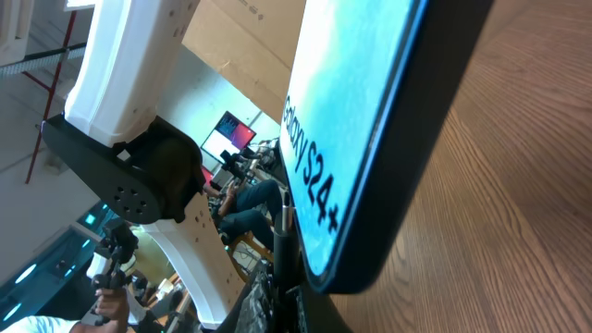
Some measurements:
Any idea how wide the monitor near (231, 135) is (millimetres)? roughly 325 mm
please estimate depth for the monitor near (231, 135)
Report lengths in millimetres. roughly 2816 mm
